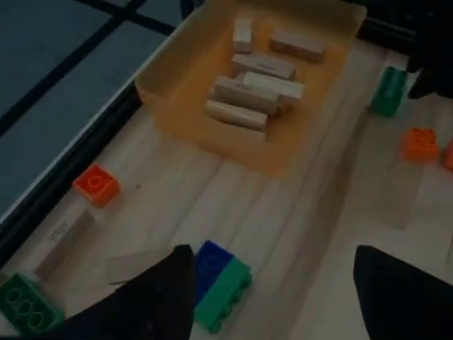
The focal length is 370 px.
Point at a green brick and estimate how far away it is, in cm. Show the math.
Position in the image: (223, 296)
Edge pixels: (202, 325), (244, 265)
Size in pixels = √((244 − 202)² + (325 − 265)²) = 73 px
Actual size ≈ 6.2 cm
Distance from the camera = focal length × actual size ÷ size in pixels = 370 × 6.2 ÷ 73 = 31.4 cm
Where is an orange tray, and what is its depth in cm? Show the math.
Position in the image: (174, 80)
Edge pixels: (177, 31), (324, 97)
Size in pixels = √((324 − 177)² + (97 − 31)²) = 161 px
Actual size ≈ 19.6 cm
Distance from the camera = focal length × actual size ÷ size in pixels = 370 × 19.6 ÷ 161 = 45.0 cm
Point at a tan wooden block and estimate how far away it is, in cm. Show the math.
Position in the image: (292, 43)
Edge pixels: (271, 37), (324, 52)
Size in pixels = √((324 − 271)² + (52 − 37)²) = 55 px
Actual size ≈ 7.4 cm
Distance from the camera = focal length × actual size ÷ size in pixels = 370 × 7.4 ÷ 55 = 49.8 cm
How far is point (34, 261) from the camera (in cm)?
33.1
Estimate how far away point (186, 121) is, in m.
0.384
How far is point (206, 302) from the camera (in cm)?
30.9
